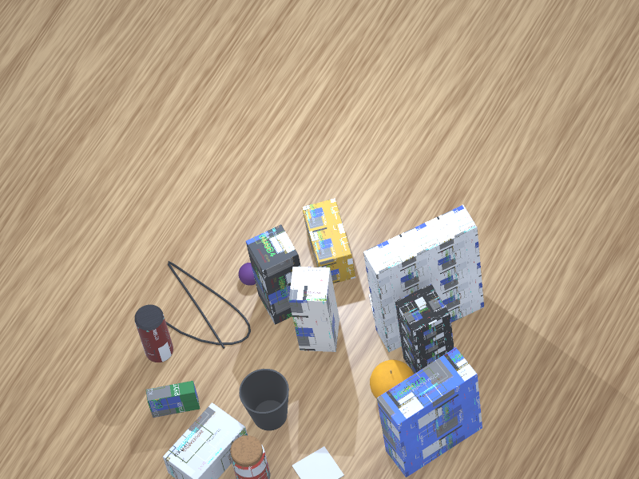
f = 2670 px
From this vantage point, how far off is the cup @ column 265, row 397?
About 15.9 feet.

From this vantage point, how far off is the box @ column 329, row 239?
About 16.1 feet.

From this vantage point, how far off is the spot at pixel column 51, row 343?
About 16.2 feet.

